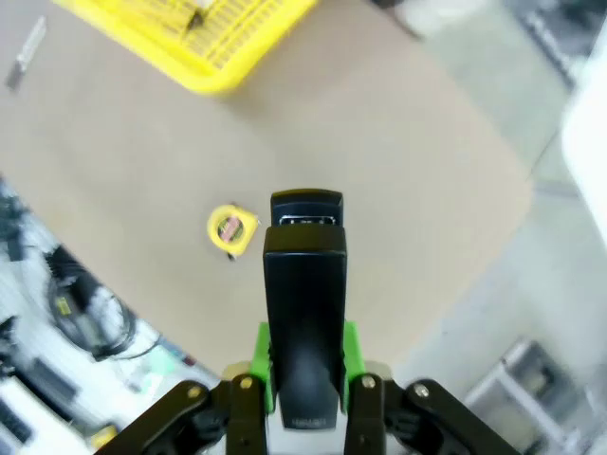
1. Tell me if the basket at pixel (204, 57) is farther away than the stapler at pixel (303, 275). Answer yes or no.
Yes.
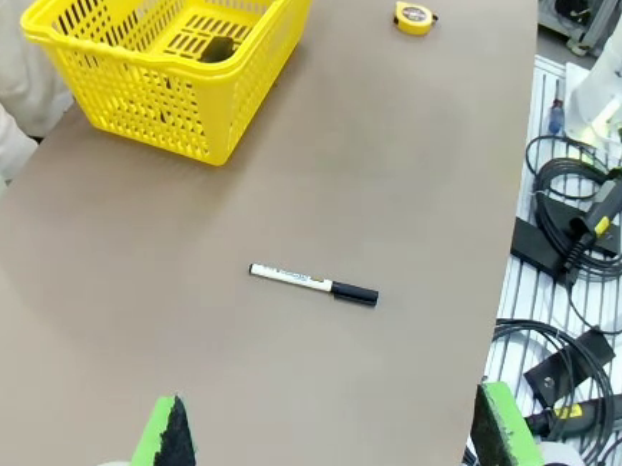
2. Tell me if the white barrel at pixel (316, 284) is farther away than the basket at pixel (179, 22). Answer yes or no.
No.
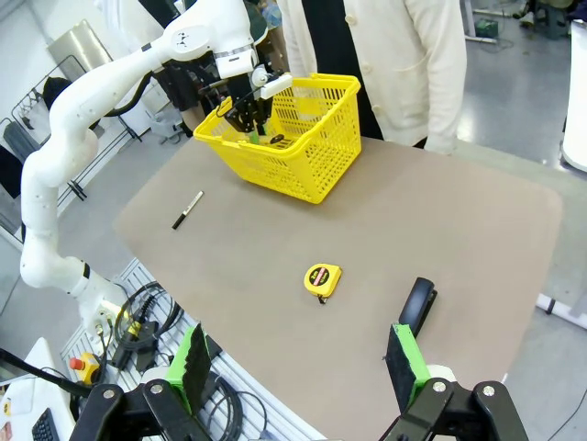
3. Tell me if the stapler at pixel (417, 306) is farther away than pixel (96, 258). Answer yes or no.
No.
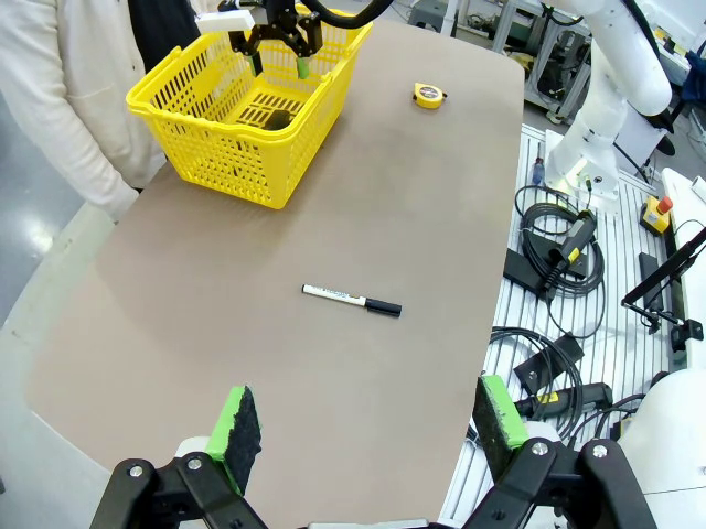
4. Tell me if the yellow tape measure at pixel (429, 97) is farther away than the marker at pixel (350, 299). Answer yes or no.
Yes.
